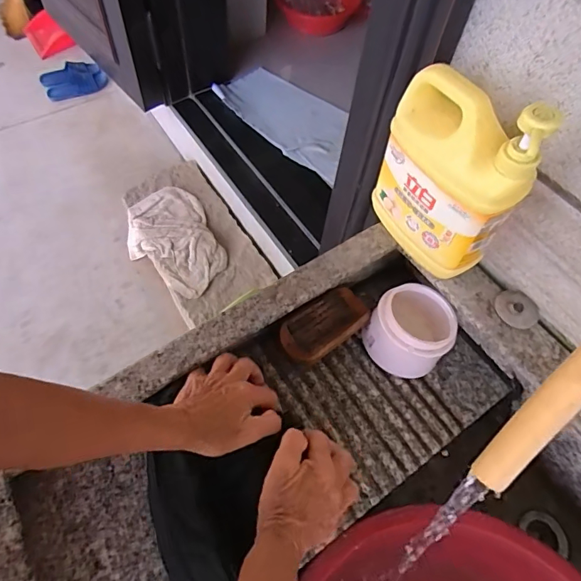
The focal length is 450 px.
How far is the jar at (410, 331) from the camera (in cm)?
56.9
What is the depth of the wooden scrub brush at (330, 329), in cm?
57.1
